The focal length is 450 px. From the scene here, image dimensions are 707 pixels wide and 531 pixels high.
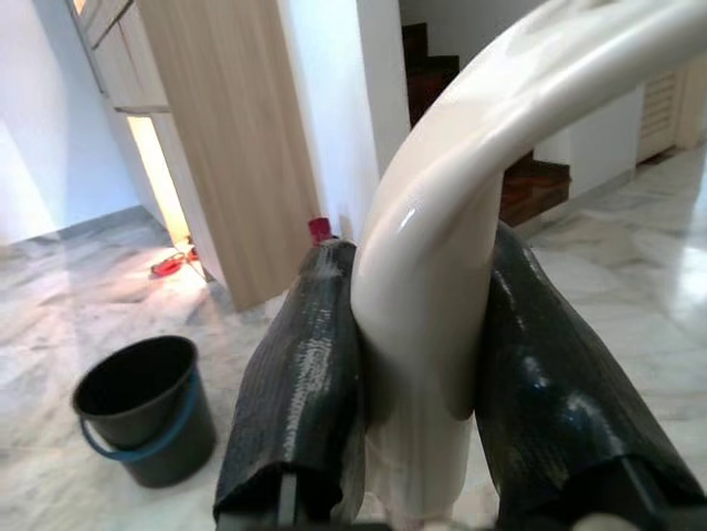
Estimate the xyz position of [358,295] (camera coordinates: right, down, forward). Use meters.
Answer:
(0.001, 0.006, 0.063)

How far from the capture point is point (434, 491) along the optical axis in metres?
0.090

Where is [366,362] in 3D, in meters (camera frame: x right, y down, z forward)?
(0.002, 0.016, 0.068)

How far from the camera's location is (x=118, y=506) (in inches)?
38.65

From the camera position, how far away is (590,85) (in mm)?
65

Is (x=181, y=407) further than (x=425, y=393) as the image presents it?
Yes

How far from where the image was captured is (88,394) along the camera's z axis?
0.984 meters

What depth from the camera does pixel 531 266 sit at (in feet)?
0.233

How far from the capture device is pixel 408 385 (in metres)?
0.068

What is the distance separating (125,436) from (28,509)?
35.4cm

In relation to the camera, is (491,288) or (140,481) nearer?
(491,288)

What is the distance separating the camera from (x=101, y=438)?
1029 mm

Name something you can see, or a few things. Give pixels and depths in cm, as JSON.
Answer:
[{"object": "white curved grip", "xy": [442, 289], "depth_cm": 5.8}]

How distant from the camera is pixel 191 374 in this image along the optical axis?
37.41 inches

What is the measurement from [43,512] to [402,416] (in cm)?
128.5
